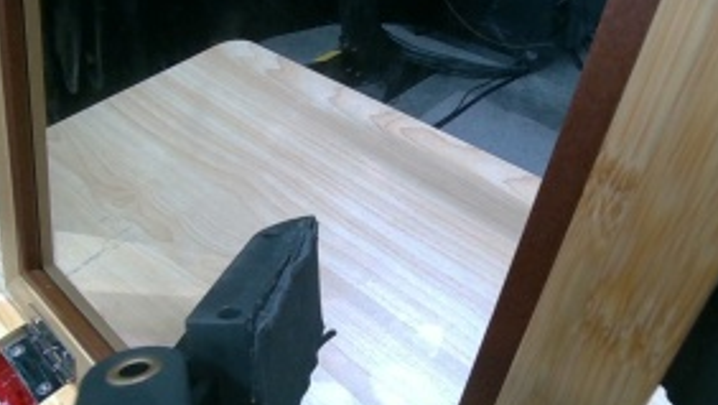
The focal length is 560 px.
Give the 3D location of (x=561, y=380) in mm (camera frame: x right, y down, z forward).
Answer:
(28, 25, 73)

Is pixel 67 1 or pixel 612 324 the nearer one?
pixel 612 324

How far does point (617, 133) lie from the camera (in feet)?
0.202

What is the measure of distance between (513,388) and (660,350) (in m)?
0.022

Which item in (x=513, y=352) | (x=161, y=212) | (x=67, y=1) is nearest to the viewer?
(x=513, y=352)

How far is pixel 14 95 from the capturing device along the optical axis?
0.198 m

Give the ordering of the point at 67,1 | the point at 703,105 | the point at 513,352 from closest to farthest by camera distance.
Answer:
the point at 703,105 → the point at 513,352 → the point at 67,1

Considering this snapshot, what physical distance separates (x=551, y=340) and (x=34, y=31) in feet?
0.607

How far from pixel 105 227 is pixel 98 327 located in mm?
36

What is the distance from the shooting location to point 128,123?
0.667 ft

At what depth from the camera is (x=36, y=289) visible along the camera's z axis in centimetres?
22.8

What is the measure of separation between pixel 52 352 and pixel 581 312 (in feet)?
0.686

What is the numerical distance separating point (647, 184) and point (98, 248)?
196 millimetres

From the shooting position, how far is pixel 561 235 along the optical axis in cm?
6.9

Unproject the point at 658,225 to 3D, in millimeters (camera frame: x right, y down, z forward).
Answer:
(35, 3, 61)

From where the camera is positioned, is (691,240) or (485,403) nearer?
(691,240)

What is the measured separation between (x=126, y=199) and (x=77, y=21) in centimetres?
5.9

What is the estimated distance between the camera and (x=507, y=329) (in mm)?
77

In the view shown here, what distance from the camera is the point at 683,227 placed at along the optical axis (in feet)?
0.193

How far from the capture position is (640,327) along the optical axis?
6.4 cm

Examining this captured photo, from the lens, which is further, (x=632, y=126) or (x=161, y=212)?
(x=161, y=212)

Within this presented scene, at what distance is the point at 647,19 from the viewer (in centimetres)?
5.7

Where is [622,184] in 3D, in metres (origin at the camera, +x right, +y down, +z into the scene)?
(0.031, -0.002, 0.062)
